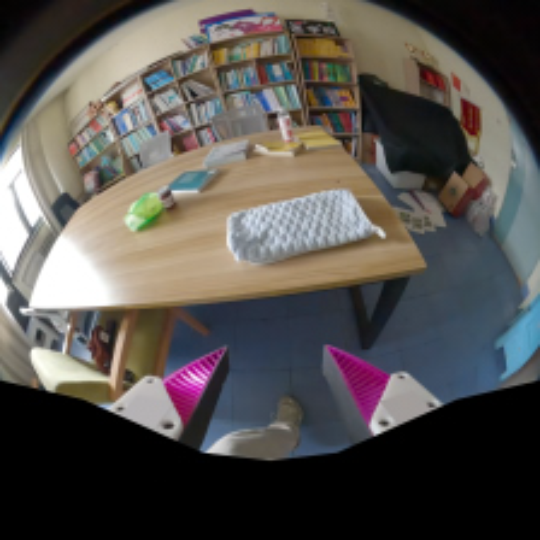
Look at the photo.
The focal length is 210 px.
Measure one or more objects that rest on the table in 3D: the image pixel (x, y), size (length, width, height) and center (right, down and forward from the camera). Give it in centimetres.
- white quilted pouch: [273, 232], [36.7, 18.0, 5.2], [7.9, -11.5, 51.2] cm

